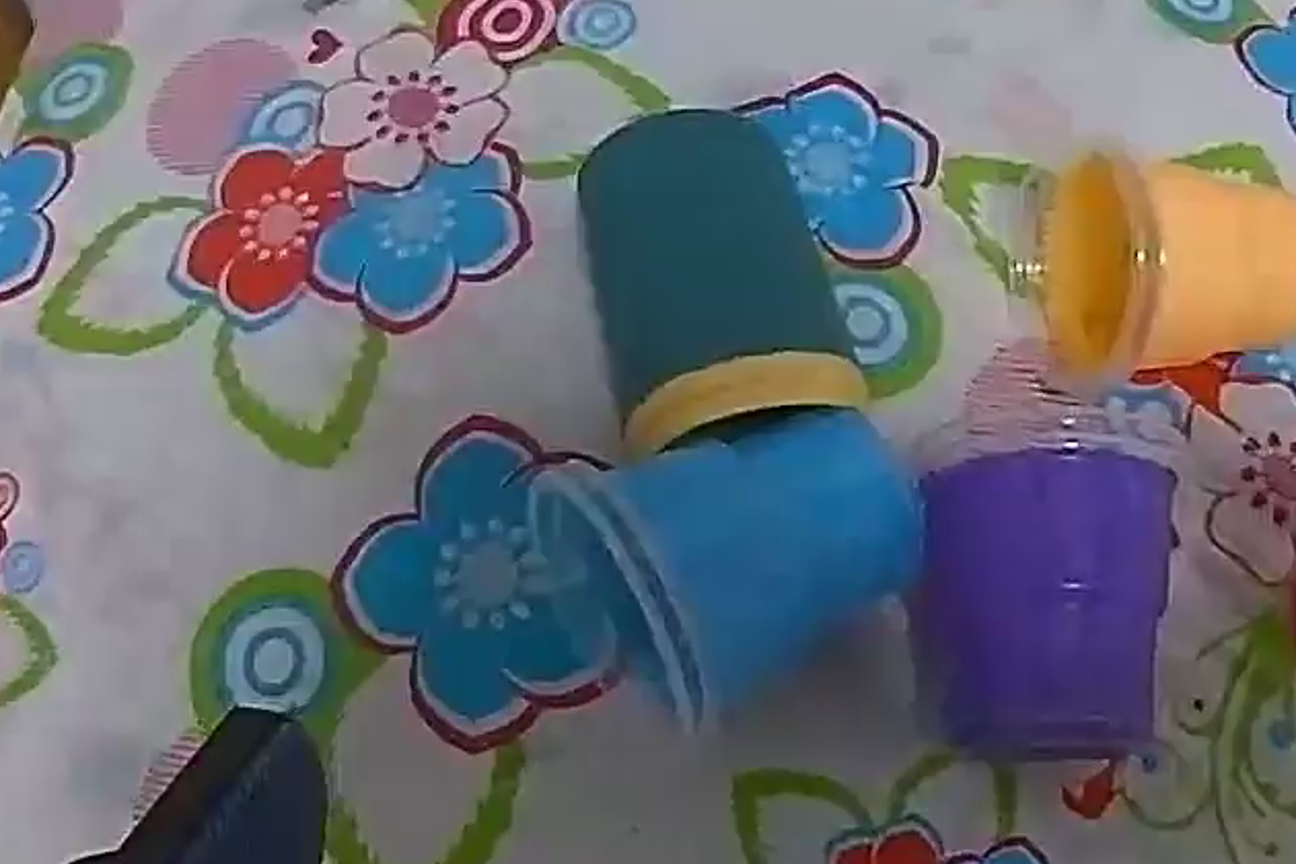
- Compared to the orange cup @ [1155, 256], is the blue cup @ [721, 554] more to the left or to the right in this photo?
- Left.
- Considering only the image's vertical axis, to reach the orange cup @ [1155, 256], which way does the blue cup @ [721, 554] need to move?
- Up.
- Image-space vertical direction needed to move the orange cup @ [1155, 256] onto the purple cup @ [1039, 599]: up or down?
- Down.
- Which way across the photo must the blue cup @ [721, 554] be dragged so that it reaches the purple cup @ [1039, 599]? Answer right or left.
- Right.
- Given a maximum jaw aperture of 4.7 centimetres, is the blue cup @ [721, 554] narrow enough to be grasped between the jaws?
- No.
